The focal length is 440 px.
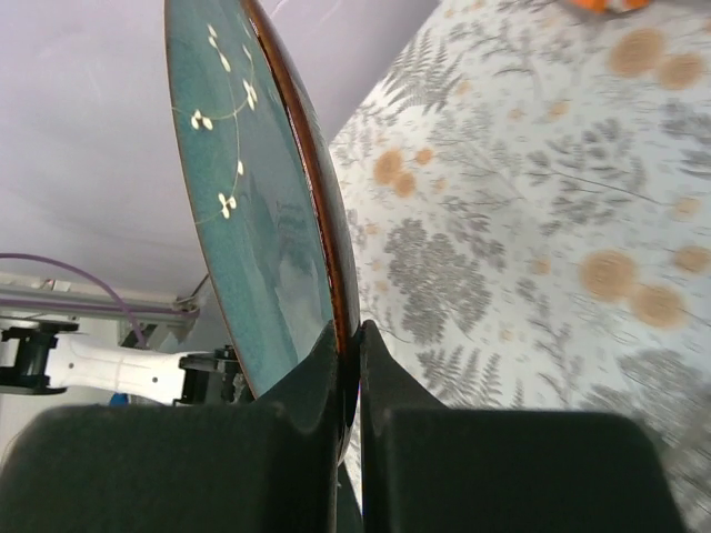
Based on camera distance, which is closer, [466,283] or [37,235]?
[466,283]

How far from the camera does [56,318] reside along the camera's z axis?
0.69 m

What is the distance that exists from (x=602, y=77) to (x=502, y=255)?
0.556ft

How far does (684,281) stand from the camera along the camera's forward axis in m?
0.30

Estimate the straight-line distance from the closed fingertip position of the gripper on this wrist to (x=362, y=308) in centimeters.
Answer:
36.7

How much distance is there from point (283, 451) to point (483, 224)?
1.333ft

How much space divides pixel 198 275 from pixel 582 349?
67.0 cm

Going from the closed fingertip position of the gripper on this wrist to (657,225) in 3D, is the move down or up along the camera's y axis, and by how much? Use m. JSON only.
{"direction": "up", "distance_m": 0.052}

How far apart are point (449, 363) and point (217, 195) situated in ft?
0.90

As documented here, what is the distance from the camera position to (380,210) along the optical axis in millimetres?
523

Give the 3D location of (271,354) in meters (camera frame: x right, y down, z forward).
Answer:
(-0.043, 0.042, 0.222)

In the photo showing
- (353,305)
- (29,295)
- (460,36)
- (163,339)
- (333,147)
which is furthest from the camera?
(163,339)

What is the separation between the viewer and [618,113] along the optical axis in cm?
34.8

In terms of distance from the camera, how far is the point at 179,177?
2.061 ft

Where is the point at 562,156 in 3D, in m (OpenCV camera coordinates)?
(0.179, -0.100, 0.374)

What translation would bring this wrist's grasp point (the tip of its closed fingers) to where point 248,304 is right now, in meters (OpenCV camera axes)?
(-0.058, -0.001, 0.092)

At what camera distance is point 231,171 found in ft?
0.74

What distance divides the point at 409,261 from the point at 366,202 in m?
0.11

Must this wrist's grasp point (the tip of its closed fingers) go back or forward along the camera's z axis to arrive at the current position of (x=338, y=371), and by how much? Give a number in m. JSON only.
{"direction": "back", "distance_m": 0.053}

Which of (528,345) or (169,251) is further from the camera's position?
(169,251)

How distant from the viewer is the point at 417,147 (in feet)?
1.64

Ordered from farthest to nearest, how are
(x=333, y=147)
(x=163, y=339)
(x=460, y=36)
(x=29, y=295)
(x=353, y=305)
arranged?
(x=163, y=339)
(x=29, y=295)
(x=333, y=147)
(x=460, y=36)
(x=353, y=305)

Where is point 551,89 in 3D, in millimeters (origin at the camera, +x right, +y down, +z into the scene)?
(178, -165, 393)

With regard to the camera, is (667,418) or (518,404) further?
(518,404)

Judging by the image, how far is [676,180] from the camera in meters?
0.31

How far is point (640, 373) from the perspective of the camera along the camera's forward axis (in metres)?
0.31
